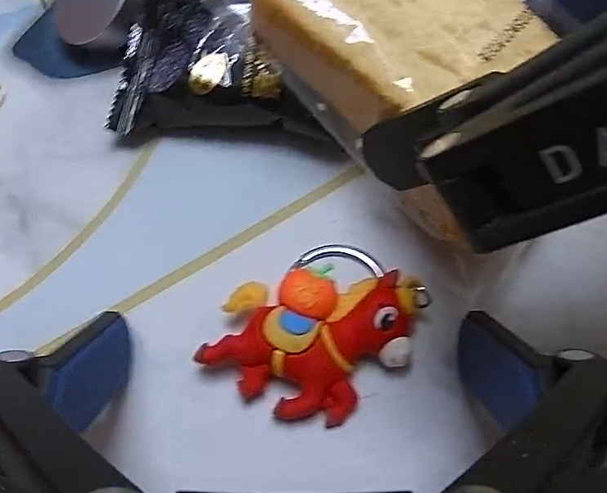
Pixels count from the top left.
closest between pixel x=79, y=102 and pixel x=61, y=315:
pixel x=61, y=315
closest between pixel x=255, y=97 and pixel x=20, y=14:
pixel x=255, y=97
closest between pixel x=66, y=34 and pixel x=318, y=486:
pixel x=318, y=486
